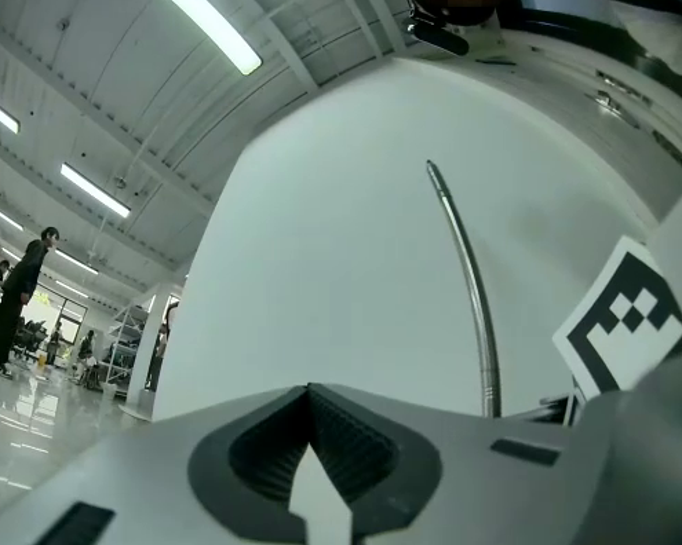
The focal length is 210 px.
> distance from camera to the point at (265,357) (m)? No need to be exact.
0.43 metres.
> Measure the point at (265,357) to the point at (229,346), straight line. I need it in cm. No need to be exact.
14 centimetres.
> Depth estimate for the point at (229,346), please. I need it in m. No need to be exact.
0.49 metres.
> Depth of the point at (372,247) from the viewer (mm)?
462 millimetres.
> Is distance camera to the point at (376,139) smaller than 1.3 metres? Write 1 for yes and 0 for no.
1
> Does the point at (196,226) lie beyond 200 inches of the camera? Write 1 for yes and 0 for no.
0
